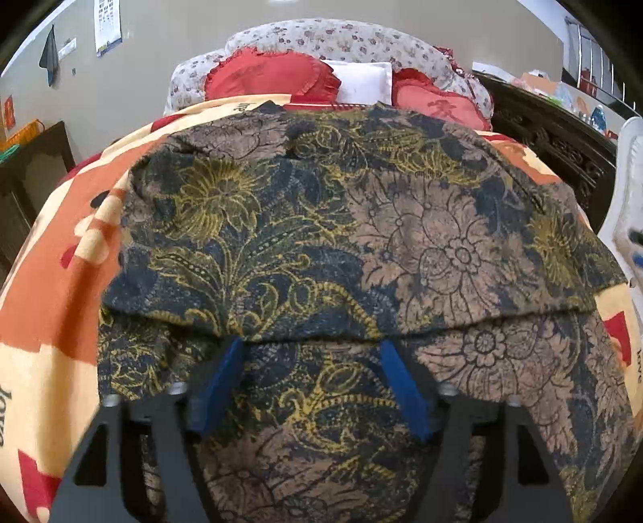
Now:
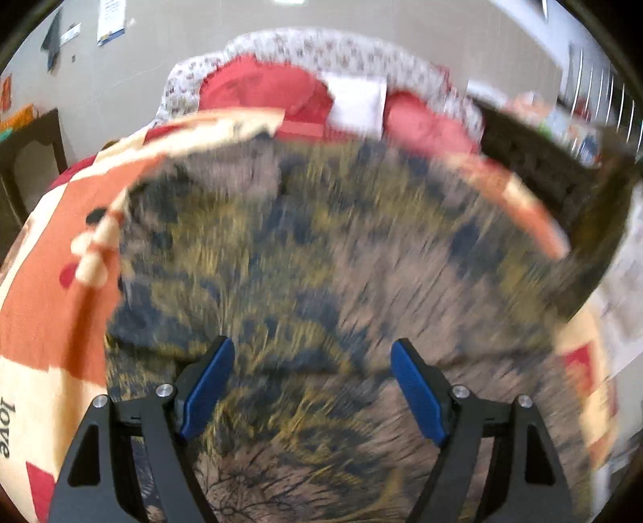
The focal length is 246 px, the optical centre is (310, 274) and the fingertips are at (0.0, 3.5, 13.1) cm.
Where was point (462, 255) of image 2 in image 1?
[489, 212]
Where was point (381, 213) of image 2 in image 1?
[398, 170]
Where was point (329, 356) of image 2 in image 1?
[351, 320]
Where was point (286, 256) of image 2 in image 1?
[298, 216]
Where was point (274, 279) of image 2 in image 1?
[285, 239]
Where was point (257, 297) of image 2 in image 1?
[266, 258]
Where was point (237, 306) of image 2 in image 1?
[243, 268]
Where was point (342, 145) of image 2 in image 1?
[351, 112]
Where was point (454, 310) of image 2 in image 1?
[489, 267]
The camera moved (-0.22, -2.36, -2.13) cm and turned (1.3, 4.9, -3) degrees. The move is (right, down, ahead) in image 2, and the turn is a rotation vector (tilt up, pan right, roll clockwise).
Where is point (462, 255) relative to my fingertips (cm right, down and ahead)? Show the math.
In image 1: (489, 212)
Lens distortion: too large to triangulate
Estimated depth ≈ 19.9 cm
Right of the camera ≈ 14.2 cm
Down from the camera ≈ -1.8 cm
From the fingertips = (right, down, depth) - fingertips = (14.2, -1.8, 19.9) - (0.0, 3.5, 13.1) = (14.2, -5.3, 6.8) cm
Between the fingers? no
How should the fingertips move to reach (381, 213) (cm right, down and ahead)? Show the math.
In image 1: (398, 170)
Lens distortion: too large to triangulate
Estimated depth ≈ 21.9 cm
Right of the camera ≈ 6.6 cm
Down from the camera ≈ -5.8 cm
From the fingertips = (right, down, depth) - fingertips = (6.6, -5.8, 21.9) - (0.0, 3.5, 13.1) = (6.6, -9.3, 8.8) cm
Between the fingers? no
